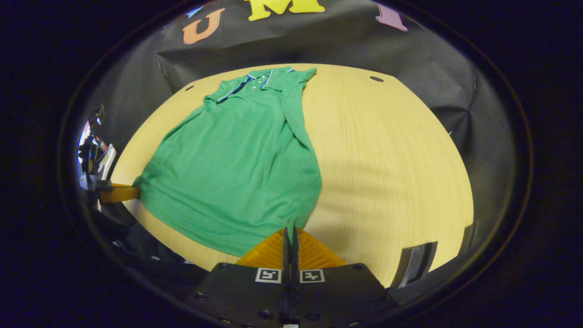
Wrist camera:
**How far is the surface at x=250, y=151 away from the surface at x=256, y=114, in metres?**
About 0.104 m

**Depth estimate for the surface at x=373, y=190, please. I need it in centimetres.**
About 15.8 cm

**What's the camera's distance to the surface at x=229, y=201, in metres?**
About 0.162 m

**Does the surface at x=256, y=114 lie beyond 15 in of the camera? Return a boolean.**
False

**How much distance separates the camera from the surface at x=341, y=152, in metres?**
About 0.193 m

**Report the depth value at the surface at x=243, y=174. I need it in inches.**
About 7.2 in

